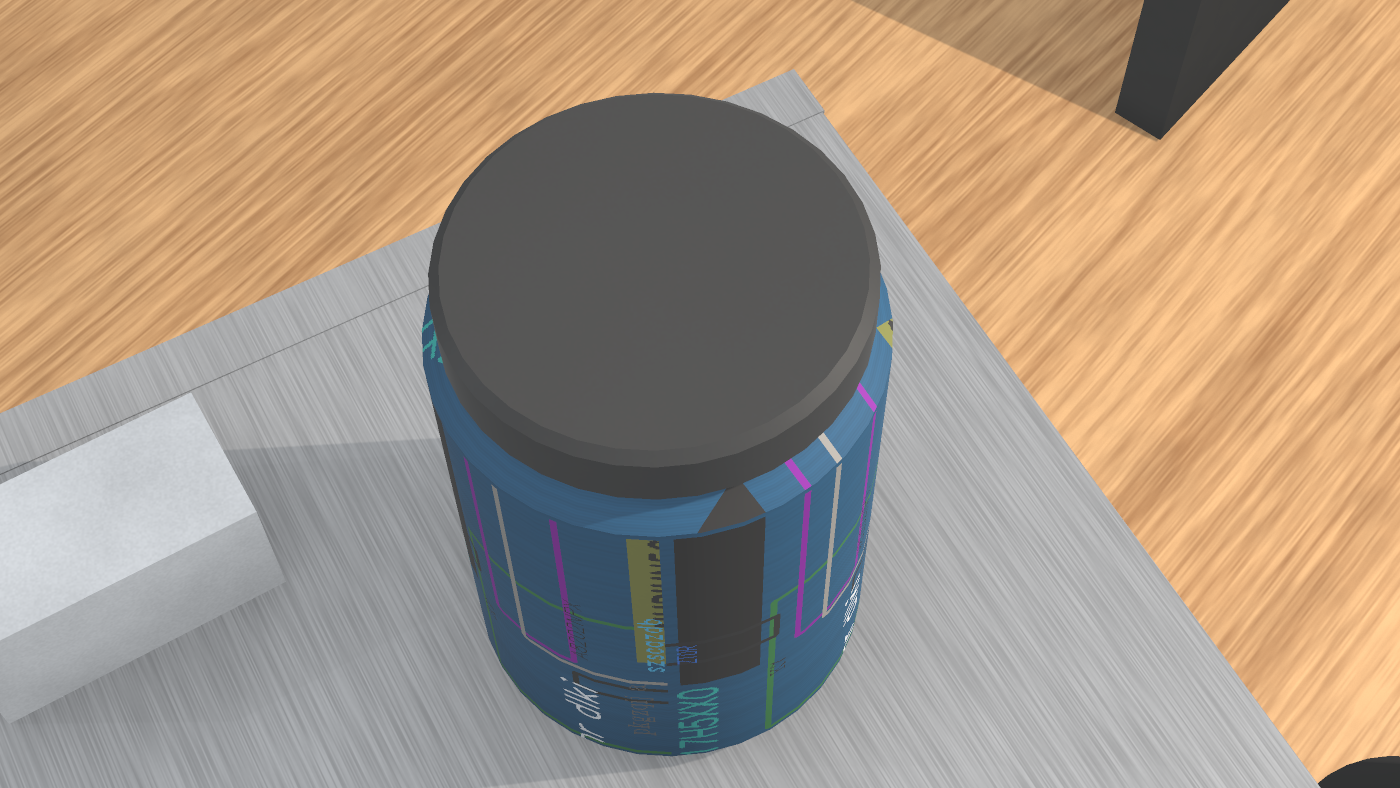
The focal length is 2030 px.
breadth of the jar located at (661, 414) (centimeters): 8.0
